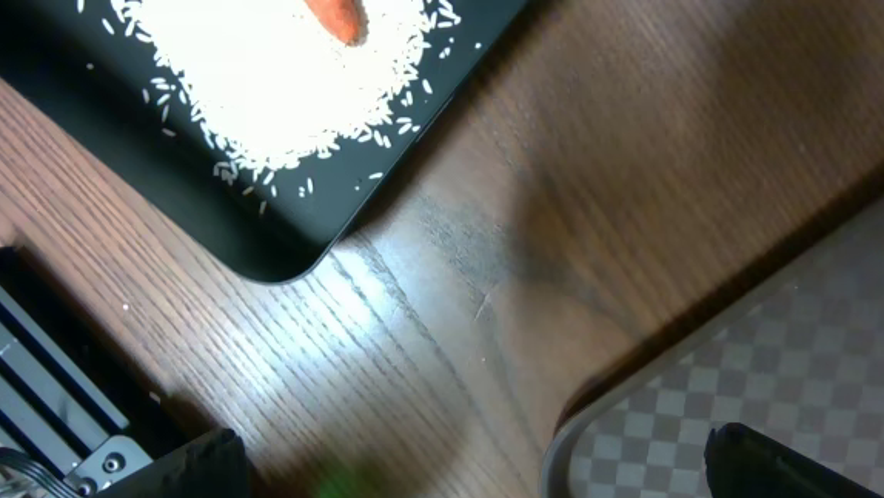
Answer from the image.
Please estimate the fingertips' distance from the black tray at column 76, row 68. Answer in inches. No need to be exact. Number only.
10

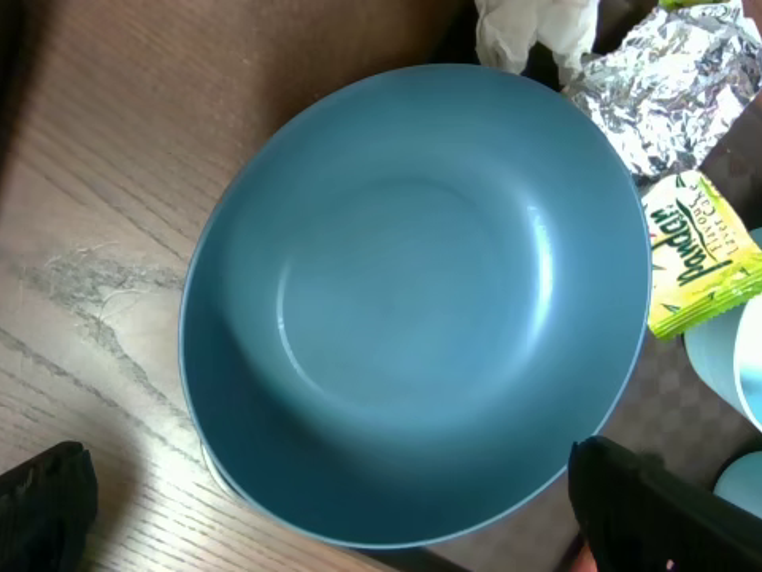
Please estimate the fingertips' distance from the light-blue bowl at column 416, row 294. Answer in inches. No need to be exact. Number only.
7

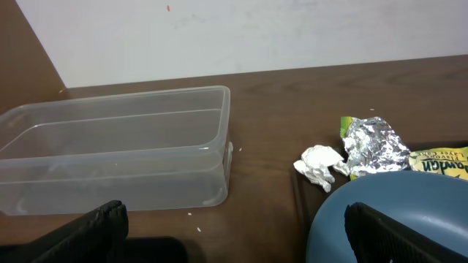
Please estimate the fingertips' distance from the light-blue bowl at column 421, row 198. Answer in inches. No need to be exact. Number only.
9

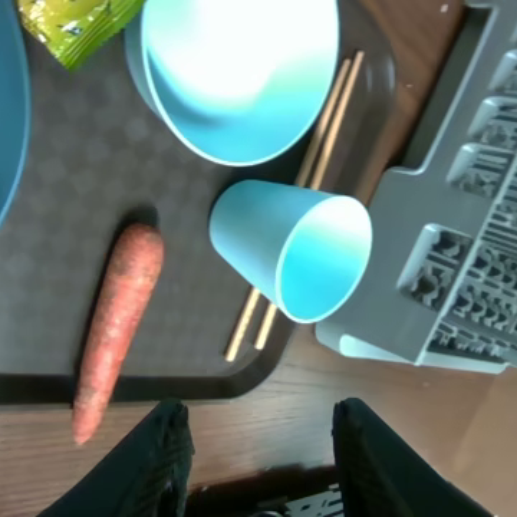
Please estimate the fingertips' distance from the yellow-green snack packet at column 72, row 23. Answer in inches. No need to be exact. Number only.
7

